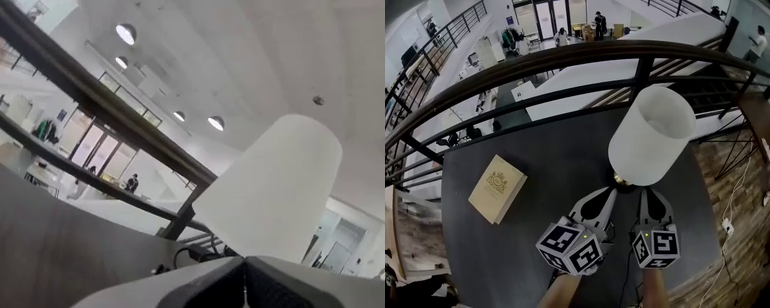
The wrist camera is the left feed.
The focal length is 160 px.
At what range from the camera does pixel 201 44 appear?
153.15 inches

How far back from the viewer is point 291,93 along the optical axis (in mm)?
3124

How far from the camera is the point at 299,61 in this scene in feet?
7.80

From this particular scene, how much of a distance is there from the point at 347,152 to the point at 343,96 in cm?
127.5

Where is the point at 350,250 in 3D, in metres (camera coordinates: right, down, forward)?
(4.174, 2.581, 2.536)

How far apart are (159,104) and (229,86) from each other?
311.1 centimetres

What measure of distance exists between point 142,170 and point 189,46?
4.95 m

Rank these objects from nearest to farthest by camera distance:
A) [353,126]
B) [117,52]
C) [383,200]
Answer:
[383,200] < [353,126] < [117,52]

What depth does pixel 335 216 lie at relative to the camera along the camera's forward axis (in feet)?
10.77

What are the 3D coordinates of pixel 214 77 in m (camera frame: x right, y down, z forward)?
(0.582, -2.269, 4.664)

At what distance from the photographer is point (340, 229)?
303.4 centimetres

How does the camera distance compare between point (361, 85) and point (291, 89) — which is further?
point (291, 89)

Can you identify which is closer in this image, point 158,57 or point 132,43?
point 132,43

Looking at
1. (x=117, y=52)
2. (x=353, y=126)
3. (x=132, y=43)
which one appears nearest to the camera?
(x=353, y=126)

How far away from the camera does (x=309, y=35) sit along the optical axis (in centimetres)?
185.7

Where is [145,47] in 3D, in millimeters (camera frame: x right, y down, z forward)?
(-1804, -3751, 5506)

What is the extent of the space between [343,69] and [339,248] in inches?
177.41

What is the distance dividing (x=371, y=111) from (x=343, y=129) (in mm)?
901

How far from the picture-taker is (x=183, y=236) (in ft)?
8.03

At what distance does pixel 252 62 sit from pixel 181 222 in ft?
12.54

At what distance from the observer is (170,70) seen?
5.91 metres

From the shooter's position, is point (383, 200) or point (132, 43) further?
point (132, 43)

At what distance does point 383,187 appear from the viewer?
1634 millimetres
